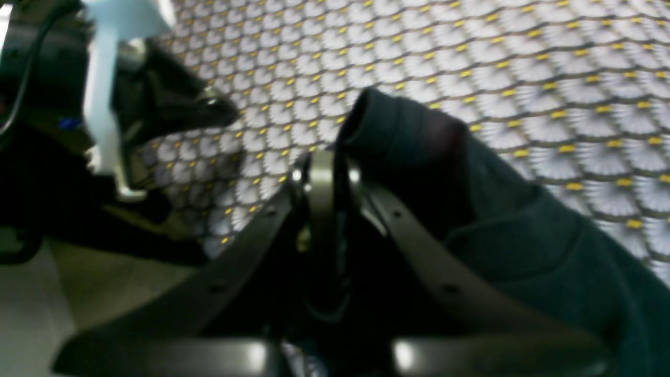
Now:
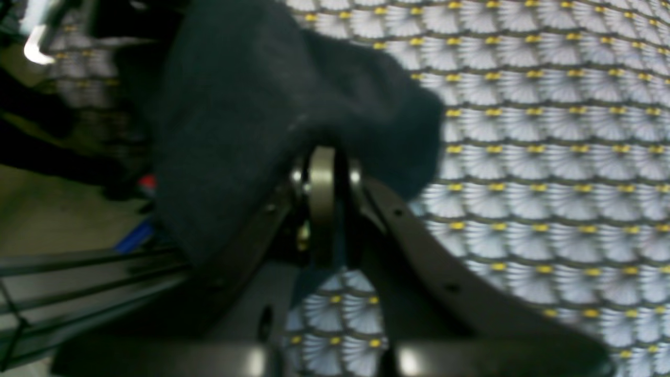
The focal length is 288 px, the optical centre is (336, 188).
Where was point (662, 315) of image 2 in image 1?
out of view
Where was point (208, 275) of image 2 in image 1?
on the gripper
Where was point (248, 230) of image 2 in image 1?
on the gripper
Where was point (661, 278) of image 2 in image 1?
out of view
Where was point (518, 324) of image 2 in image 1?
on the gripper
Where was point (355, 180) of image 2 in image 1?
on the gripper
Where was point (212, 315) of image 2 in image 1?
on the gripper
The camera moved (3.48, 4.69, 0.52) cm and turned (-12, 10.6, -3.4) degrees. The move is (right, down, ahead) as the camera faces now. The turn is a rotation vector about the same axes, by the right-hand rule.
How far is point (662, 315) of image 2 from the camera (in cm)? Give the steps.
Match in image 1: out of view, so can't triangulate
Estimated depth ≈ 18.2 cm
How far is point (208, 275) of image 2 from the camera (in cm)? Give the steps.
Match in image 1: it moves with the camera, so can't triangulate
Estimated depth ≈ 6.1 cm
